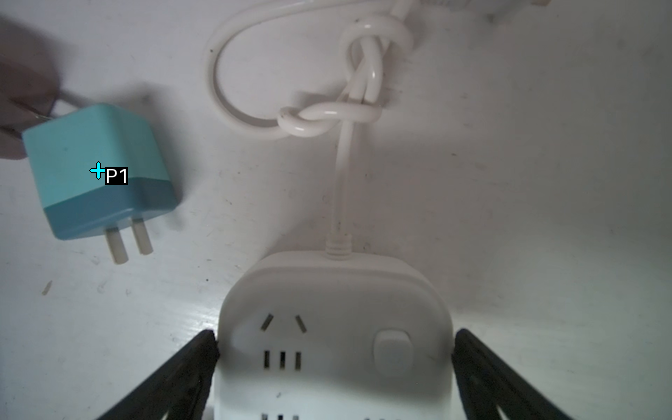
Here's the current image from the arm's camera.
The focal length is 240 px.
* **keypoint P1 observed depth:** 3.8 inches.
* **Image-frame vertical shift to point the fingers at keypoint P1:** Up.
